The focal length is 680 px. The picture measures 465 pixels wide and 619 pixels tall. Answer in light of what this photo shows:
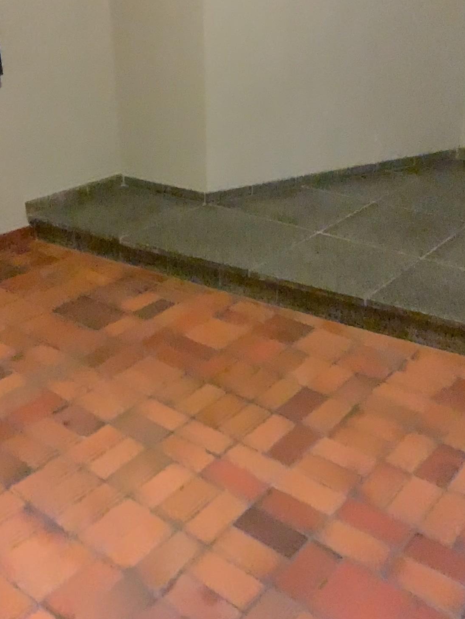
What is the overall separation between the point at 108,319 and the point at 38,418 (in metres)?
0.71

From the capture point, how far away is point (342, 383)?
8.25 feet

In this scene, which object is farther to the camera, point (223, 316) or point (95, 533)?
point (223, 316)

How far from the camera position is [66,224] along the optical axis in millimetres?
3677

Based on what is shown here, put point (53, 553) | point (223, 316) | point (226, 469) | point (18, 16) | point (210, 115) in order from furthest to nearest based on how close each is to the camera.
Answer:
point (210, 115), point (18, 16), point (223, 316), point (226, 469), point (53, 553)

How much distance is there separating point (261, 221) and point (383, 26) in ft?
4.63

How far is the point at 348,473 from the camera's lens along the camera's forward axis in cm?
209

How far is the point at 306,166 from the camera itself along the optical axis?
13.5 ft

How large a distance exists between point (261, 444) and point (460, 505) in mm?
624

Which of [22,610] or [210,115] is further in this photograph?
[210,115]

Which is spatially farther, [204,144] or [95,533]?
[204,144]

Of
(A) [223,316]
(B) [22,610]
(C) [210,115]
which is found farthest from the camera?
(C) [210,115]

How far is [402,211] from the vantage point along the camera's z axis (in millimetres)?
3697

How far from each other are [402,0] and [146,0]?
1475mm

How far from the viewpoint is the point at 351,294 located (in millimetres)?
2859

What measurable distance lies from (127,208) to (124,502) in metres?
2.13

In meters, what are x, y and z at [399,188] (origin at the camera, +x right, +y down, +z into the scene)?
(0.98, -0.71, 4.04)

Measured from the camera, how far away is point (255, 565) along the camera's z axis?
5.78 feet

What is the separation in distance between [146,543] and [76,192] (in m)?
2.54

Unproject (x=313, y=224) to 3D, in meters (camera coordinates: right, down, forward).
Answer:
(0.42, -0.44, 3.55)

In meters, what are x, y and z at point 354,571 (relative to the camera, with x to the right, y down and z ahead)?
(0.31, 0.68, 1.75)

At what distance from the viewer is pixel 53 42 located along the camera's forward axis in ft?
11.5

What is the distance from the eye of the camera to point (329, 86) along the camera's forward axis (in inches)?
155
